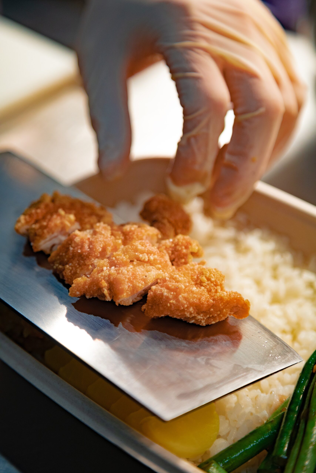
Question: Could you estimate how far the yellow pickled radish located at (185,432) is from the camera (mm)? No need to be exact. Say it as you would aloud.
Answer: two hundred ninety-one millimetres

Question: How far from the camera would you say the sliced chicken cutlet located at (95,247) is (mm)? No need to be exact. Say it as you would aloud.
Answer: three hundred twelve millimetres

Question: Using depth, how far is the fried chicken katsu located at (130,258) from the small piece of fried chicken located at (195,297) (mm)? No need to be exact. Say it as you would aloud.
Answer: forty-three millimetres

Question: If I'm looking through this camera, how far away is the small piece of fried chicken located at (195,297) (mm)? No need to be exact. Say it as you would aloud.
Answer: two hundred ninety-three millimetres

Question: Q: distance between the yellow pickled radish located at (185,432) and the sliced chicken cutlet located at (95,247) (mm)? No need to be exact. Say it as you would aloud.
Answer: one hundred ten millimetres

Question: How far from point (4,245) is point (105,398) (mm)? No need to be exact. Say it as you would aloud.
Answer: one hundred eight millimetres

